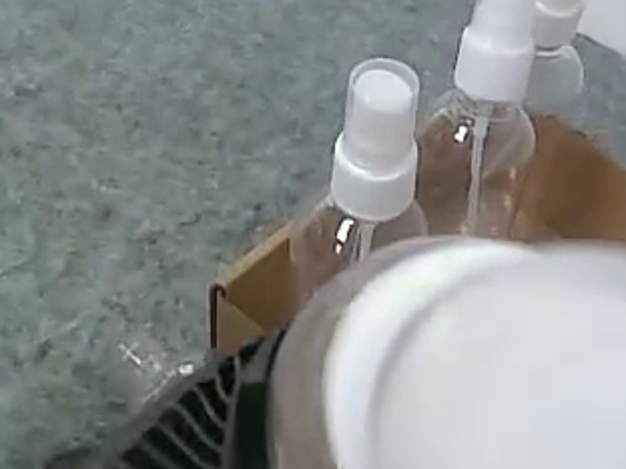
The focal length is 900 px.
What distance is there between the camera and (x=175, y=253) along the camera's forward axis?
42.1cm

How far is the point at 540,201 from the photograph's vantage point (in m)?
0.425

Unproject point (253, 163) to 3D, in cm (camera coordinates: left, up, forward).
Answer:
(3.0, 3.7, 46.8)

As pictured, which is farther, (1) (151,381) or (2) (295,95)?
(2) (295,95)

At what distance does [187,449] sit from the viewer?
10.8cm

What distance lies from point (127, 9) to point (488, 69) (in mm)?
306

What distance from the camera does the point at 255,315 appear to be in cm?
33.9

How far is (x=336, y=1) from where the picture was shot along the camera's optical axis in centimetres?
55.9

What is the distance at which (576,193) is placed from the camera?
0.409m

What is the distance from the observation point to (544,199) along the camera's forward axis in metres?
0.423

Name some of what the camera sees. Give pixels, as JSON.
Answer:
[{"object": "capped bottle", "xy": [562, 435]}]

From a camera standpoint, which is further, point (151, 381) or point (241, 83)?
point (241, 83)

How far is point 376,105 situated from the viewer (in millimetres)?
255

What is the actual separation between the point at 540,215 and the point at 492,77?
142 millimetres

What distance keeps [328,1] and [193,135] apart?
0.470ft

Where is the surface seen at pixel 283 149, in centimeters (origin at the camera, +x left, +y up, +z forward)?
(1.5, 4.5, 47.7)

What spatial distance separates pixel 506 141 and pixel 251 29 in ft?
0.808
